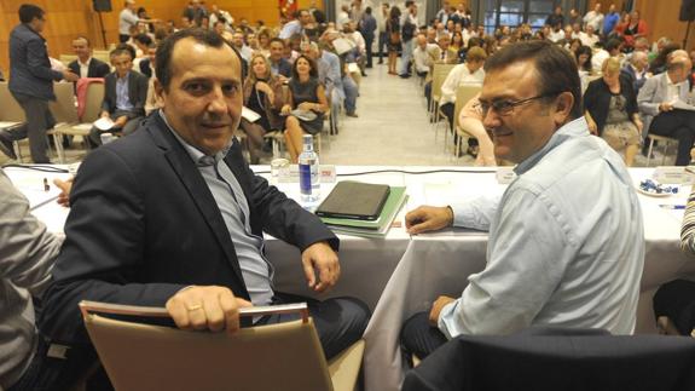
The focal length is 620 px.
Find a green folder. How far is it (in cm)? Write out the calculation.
Location: (382, 218)
Endpoints: (324, 223), (406, 197)
Span in pixels = √((406 − 324)² + (223 − 197)²) = 86 px
Physical span ≈ 25.5 cm
Distance from the camera = focal length × physical span ÷ span in pixels = 620 × 25.5 ÷ 86 = 183.8 cm
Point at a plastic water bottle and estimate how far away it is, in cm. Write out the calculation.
Location: (308, 172)
Endpoints: (308, 134), (310, 205)
Span in pixels = √((310 − 308)² + (205 − 134)²) = 71 px
Physical span ≈ 22.1 cm
Distance from the camera = focal length × physical span ÷ span in pixels = 620 × 22.1 ÷ 71 = 193.0 cm
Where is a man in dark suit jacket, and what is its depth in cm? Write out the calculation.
Location: (187, 213)
Endpoints: (158, 49), (260, 363)
Span in pixels = √((260 − 158)² + (363 − 49)²) = 330 px
Physical span ≈ 75.2 cm
Distance from the camera = focal length × physical span ÷ span in pixels = 620 × 75.2 ÷ 330 = 141.3 cm
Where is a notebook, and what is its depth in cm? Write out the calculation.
Location: (354, 201)
Endpoints: (317, 208), (388, 194)
Span in pixels = √((388 − 317)² + (208 − 194)²) = 72 px
Physical span ≈ 21.4 cm
Distance from the camera = focal length × physical span ÷ span in pixels = 620 × 21.4 ÷ 72 = 184.3 cm
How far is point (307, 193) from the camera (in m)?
1.97
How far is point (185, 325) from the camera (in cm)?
111.3
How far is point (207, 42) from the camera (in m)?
1.45
